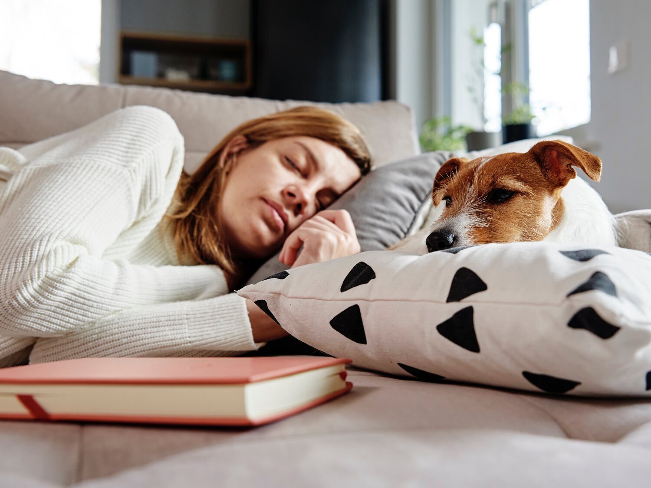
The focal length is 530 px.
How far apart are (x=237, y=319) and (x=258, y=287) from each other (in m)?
0.22

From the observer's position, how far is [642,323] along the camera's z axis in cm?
45

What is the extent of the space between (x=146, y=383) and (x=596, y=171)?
716 mm

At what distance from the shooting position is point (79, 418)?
1.49 ft

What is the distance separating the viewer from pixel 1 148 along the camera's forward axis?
1.14m

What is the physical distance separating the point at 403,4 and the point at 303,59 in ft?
2.76

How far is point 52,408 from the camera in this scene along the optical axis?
18.3 inches

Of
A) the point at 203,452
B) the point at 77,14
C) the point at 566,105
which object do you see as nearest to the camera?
the point at 203,452

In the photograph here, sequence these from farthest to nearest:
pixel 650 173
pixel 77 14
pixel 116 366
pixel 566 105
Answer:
pixel 77 14, pixel 566 105, pixel 650 173, pixel 116 366

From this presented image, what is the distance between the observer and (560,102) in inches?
103

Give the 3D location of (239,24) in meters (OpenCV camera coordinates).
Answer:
(-0.74, -1.90, 4.61)

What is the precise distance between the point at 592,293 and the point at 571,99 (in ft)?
7.85

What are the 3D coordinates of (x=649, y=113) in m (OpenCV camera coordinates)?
(1.03, -0.41, 1.69)

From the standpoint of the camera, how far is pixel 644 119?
171cm

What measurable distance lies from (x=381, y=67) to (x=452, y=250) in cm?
364

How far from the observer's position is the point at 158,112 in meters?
1.24

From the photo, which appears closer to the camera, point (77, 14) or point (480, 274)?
point (480, 274)

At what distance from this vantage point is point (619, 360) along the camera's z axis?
1.52 ft

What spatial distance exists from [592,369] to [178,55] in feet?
15.5

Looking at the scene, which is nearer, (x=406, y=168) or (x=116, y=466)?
(x=116, y=466)

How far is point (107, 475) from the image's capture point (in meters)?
0.38

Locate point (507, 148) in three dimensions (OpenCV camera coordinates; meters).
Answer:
(0.43, -0.23, 1.27)
